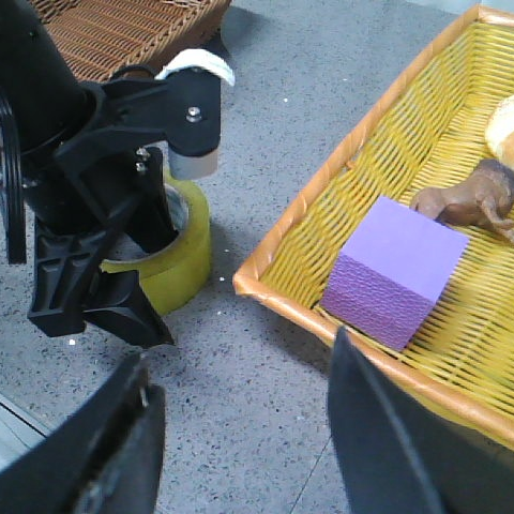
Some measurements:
how far in front of the tool tip is the purple block seen at column 396, row 262, along the approach Answer: roughly 18.6 centimetres
Which side would I find the purple block seen at column 396, row 262 on relative to my fingers, left or right? Answer: right
Is the yellow basket seen at column 490, row 361 left or right of the robot hand? Answer: right
Given the gripper's current pointing direction, how far ahead of the fingertips is the yellow basket seen at column 490, row 361? Answer: roughly 19.3 centimetres
